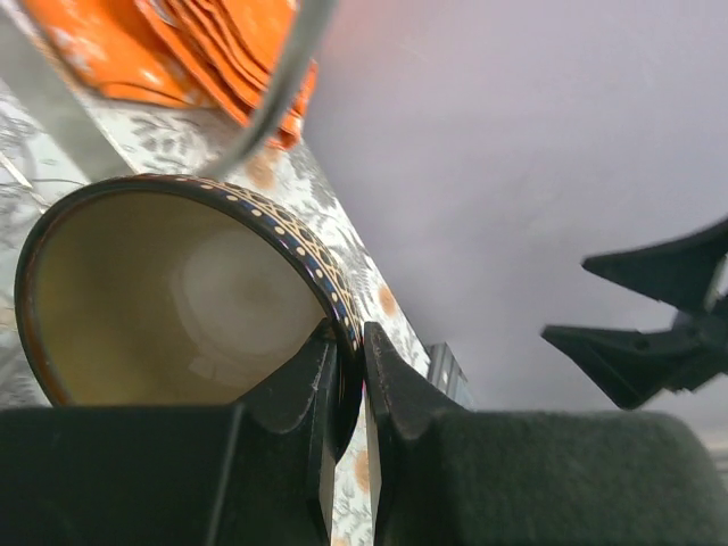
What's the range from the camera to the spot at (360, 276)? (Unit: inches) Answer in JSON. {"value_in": 21.0}
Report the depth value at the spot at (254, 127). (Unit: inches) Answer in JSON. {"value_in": 7.4}
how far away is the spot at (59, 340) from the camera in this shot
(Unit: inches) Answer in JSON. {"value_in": 5.7}
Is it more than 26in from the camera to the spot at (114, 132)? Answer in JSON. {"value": false}
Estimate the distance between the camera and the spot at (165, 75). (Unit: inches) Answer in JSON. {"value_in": 12.9}
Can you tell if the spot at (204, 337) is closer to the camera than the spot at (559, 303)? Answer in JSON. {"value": true}
